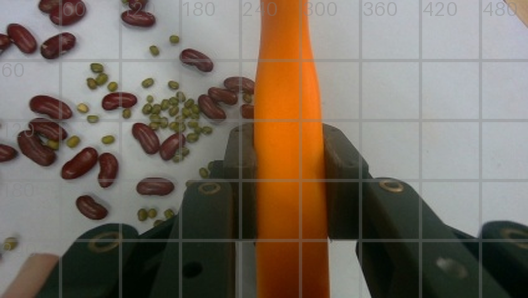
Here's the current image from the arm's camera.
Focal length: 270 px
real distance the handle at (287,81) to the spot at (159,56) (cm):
9.3
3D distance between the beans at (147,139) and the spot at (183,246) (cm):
8.8
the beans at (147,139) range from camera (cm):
12.7
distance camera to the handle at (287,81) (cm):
7.1
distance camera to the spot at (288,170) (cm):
7.2
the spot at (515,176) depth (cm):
19.2
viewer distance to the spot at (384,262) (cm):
6.3
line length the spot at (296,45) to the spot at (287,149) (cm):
2.8
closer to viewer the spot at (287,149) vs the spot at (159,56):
spot at (287,149)
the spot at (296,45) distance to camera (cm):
7.2
